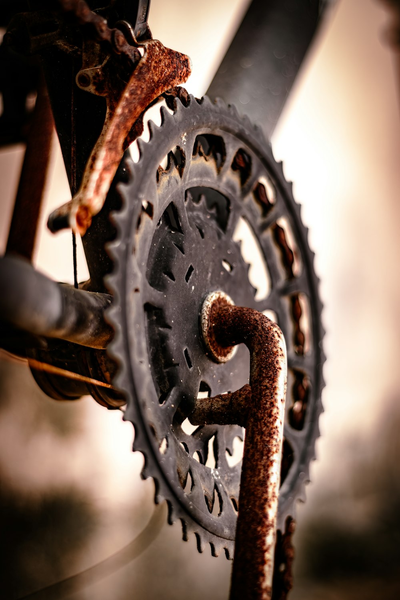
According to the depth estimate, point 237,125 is 34.9 cm from the camera.
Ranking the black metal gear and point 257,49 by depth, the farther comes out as point 257,49.
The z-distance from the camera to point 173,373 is 31.2 cm.
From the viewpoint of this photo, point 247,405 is 30.6 cm away.
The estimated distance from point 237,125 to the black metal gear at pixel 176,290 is 8.7 cm.
